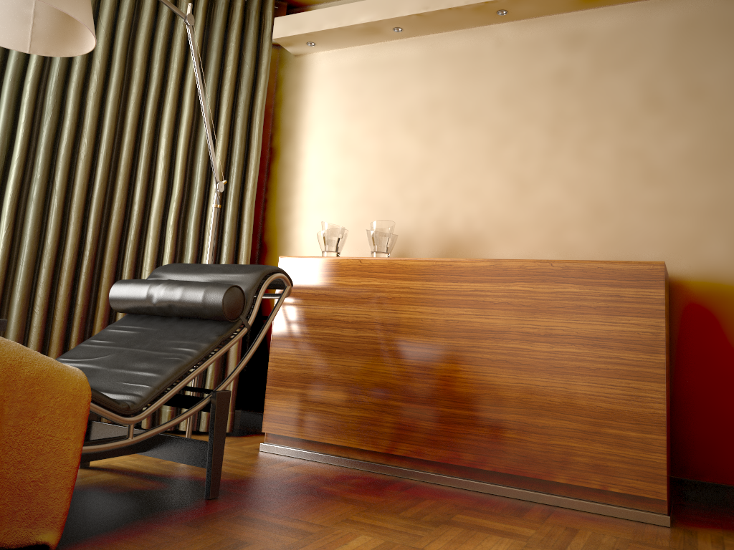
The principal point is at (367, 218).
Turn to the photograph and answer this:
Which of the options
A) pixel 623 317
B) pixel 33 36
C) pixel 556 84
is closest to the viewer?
pixel 33 36

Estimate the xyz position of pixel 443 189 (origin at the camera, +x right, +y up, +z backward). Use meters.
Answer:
(0.39, 0.14, -3.20)

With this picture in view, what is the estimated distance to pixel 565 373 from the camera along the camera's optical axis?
2351 millimetres

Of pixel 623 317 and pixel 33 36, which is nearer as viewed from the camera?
pixel 33 36

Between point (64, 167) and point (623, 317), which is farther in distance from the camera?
point (64, 167)

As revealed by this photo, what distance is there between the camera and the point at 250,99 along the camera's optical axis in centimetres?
357

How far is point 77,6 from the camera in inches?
74.1

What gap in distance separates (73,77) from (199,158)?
743mm

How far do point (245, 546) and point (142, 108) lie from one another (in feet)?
8.16

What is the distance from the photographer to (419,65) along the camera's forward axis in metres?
3.40

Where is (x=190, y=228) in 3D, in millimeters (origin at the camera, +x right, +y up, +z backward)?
(-932, -53, -3339)

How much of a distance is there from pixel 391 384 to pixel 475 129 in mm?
1332

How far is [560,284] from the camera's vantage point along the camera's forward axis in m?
2.42

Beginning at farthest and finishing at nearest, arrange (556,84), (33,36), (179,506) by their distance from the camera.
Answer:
(556,84), (33,36), (179,506)

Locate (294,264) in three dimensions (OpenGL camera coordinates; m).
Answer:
(-0.34, -0.22, -2.98)

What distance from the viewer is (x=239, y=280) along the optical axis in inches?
93.3

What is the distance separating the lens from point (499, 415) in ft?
7.96

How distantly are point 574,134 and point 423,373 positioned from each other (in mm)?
1313

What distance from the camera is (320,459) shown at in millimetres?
2741

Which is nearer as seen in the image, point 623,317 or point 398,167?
point 623,317

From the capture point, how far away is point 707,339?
2.55m

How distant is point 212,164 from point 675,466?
233 centimetres

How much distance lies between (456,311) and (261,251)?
1.44 meters
